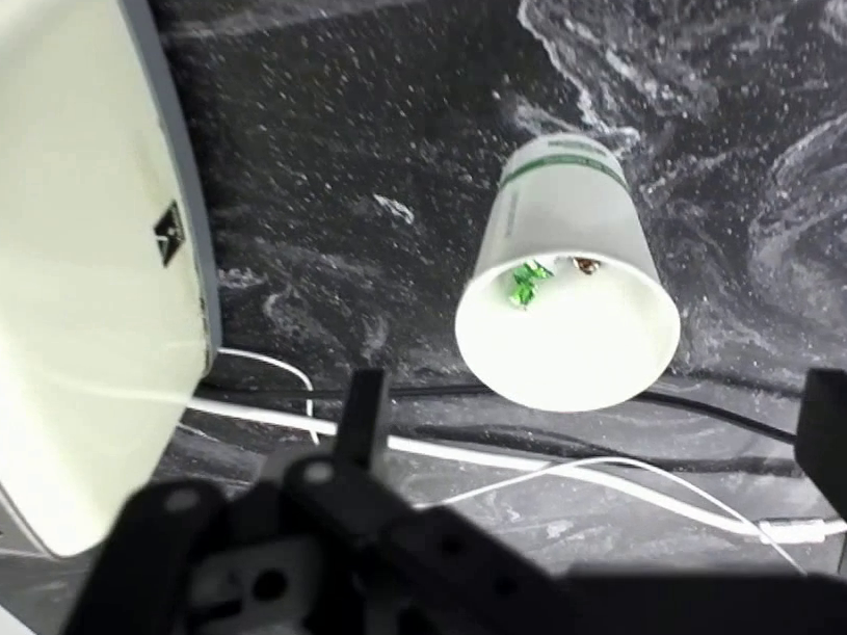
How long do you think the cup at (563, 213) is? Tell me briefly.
4.7 inches.

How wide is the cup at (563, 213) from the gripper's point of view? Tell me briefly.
Just about 3.4 inches.

